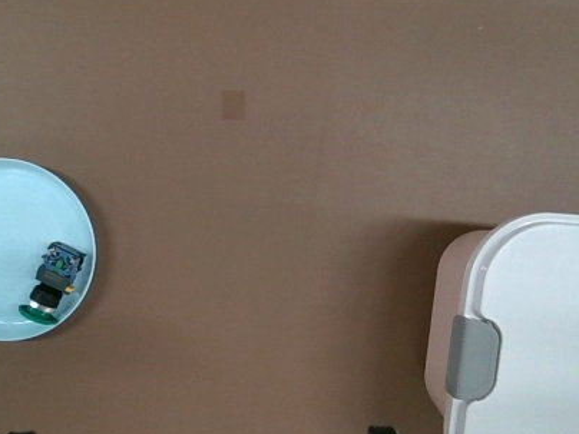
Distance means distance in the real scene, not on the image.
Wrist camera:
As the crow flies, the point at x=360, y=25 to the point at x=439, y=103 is 114 millimeters.
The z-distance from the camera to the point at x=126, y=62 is 553 millimeters.
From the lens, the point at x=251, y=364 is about 581 millimeters away.
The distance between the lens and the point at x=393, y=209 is 589 millimeters.
